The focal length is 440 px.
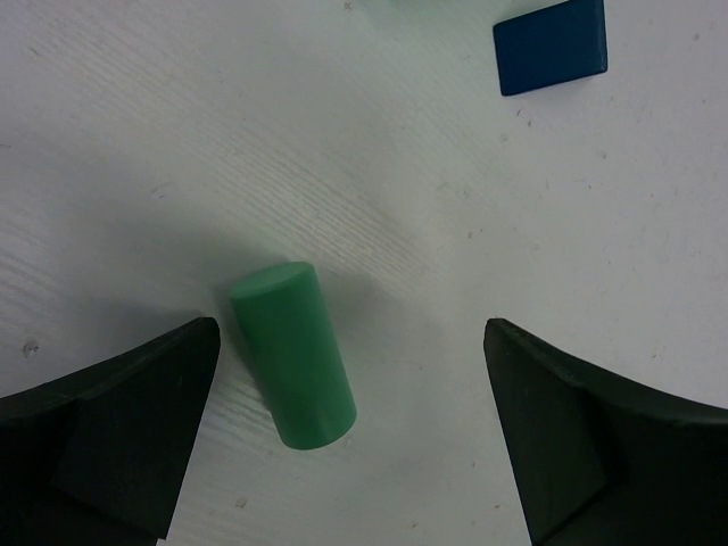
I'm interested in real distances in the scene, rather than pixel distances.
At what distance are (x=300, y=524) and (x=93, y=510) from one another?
0.111 m

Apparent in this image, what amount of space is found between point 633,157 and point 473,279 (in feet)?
0.383

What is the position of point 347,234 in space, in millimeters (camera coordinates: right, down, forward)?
(-9, -16, 167)

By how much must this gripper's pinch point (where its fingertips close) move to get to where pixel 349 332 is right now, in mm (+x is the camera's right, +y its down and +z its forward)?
(0, -2, 26)

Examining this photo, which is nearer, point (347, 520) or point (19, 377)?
point (19, 377)

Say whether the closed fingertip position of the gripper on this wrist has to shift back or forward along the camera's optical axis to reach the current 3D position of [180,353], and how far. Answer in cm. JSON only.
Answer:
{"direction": "back", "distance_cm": 2.6}

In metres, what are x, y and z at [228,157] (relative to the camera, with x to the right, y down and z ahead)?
(-0.047, -0.039, 0.145)

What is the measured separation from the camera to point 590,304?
0.233 m

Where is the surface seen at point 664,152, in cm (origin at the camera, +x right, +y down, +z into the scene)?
(16.1, -6.8, 24.1)

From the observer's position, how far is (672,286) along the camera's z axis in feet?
0.865

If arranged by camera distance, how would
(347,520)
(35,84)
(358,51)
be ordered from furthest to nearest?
(347,520) > (358,51) > (35,84)

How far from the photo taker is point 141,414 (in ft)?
0.336

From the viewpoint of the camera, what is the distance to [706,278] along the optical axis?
0.914 feet

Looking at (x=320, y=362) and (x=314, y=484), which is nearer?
(x=320, y=362)

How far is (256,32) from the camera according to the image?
0.469 ft

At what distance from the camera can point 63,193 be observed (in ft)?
0.416

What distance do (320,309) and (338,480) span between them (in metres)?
0.082

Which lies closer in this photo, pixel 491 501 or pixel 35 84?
pixel 35 84

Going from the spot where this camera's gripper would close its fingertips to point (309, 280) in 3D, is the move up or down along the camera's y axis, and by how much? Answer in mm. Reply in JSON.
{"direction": "up", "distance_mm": 23}

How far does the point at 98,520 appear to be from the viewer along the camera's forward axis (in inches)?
3.42

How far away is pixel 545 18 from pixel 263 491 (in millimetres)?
216

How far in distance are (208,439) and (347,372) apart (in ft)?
0.183

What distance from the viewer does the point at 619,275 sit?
240 mm

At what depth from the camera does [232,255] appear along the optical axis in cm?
15.0

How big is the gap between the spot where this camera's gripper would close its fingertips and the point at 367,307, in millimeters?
31

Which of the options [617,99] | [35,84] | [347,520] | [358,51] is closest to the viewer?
[35,84]

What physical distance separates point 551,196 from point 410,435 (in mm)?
128
